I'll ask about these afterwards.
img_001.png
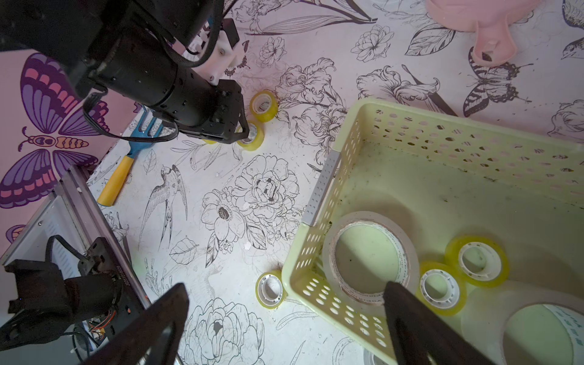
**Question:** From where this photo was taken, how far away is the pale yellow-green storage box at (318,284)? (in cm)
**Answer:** 24.5 cm.

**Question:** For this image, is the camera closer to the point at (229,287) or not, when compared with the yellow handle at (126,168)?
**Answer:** Yes.

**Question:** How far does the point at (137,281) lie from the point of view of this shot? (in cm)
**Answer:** 36.3 cm.

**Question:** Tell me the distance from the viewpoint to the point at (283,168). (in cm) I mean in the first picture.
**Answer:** 32.8 cm.

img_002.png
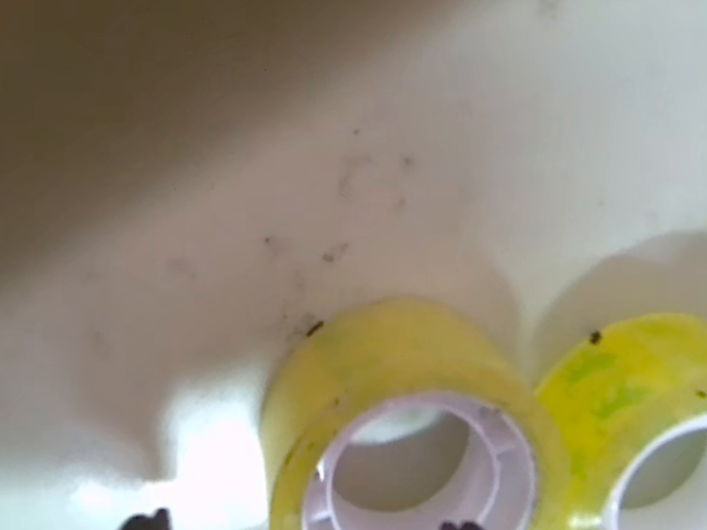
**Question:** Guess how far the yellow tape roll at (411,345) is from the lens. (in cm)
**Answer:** 9.4 cm.

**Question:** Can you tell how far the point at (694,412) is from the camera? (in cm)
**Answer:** 10.1 cm.

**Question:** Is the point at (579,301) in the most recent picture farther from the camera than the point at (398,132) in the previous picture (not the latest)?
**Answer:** No.

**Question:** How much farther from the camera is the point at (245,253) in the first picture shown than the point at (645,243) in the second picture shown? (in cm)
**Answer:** 20.6 cm.

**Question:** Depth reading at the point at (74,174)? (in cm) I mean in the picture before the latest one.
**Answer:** 48.9 cm.

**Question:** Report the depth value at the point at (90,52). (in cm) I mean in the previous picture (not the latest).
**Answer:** 13.0 cm.

